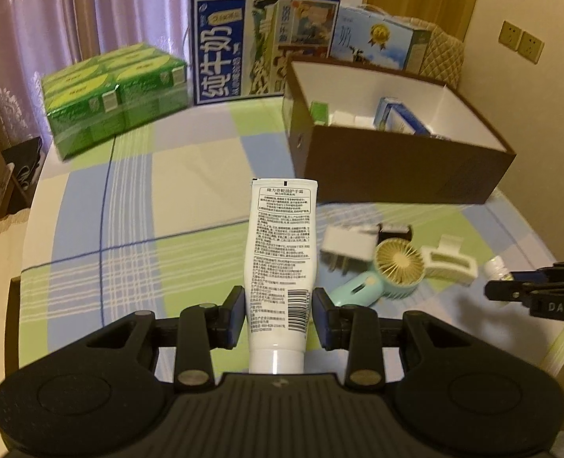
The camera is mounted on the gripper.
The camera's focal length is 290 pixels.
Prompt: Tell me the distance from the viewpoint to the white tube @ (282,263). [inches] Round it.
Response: about 6 in

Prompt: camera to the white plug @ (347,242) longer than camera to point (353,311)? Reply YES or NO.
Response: YES

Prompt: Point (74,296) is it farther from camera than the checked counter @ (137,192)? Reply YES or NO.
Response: NO

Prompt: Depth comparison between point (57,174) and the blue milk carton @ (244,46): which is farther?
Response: the blue milk carton @ (244,46)

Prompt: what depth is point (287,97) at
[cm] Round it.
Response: about 46 cm

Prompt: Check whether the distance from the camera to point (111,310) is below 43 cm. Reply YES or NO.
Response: YES

